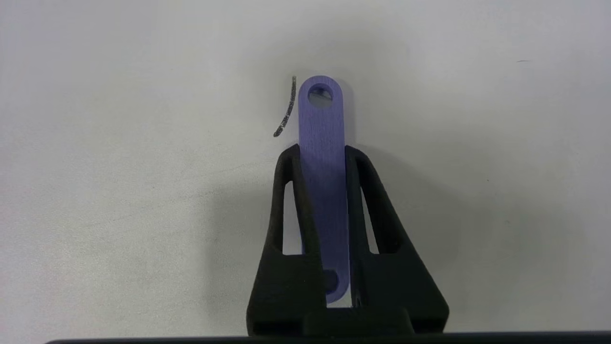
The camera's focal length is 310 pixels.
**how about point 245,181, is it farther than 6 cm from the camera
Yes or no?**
yes

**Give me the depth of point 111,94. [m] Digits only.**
0.133

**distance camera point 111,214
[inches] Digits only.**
5.1

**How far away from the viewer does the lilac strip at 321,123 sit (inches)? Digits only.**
4.7

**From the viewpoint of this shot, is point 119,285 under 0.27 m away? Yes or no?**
yes

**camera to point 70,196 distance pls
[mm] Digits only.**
130

